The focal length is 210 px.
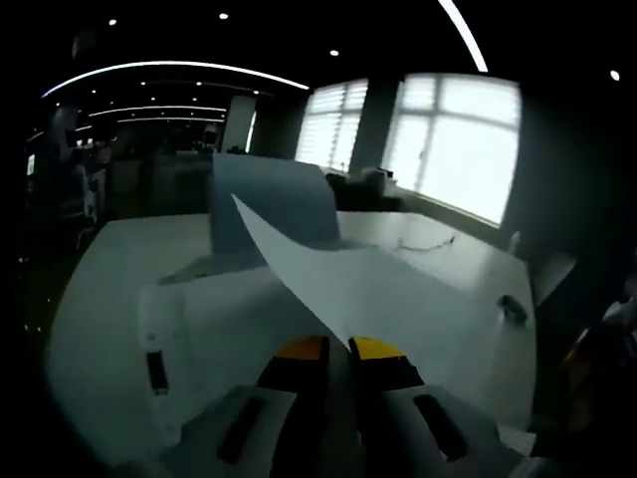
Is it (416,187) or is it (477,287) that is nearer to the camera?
(477,287)

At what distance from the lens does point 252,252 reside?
26.3 cm

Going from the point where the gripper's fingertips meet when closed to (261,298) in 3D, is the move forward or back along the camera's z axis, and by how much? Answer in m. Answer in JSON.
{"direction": "forward", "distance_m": 0.063}

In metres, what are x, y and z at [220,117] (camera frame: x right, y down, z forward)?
(-2.928, -3.157, 4.134)

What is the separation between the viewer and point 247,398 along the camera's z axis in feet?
0.166

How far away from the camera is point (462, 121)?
6.253 ft

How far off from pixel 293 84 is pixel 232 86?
1.620m

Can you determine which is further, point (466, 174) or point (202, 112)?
point (202, 112)

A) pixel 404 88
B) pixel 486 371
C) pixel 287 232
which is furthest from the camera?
pixel 404 88

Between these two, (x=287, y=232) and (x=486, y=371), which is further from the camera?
(x=287, y=232)

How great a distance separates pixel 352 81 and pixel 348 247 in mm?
3880

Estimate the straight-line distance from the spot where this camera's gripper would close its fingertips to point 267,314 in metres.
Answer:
0.074

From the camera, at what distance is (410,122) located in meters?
2.407

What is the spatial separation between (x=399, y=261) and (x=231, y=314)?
0.852 feet

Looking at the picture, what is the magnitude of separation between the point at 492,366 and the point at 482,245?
63.28 inches

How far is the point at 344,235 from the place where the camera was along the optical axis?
0.880m

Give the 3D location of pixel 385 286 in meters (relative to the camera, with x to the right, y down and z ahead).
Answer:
(0.062, 0.056, 0.246)

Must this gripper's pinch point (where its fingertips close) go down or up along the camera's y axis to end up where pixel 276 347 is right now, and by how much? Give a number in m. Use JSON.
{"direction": "down", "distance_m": 0.030}

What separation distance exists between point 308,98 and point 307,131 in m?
0.857

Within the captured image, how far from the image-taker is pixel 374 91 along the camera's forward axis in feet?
8.866

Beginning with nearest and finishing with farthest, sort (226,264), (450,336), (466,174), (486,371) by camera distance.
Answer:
(486,371) < (450,336) < (226,264) < (466,174)

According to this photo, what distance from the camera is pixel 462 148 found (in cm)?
198.3

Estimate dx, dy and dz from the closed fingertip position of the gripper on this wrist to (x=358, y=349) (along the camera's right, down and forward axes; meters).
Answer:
(0.015, 0.006, -0.025)

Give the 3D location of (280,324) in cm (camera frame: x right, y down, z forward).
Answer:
(-4.6, 7.1, 16.3)

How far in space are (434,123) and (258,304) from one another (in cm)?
285.9

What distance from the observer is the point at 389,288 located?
0.245 metres

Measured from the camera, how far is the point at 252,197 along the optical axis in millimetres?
279
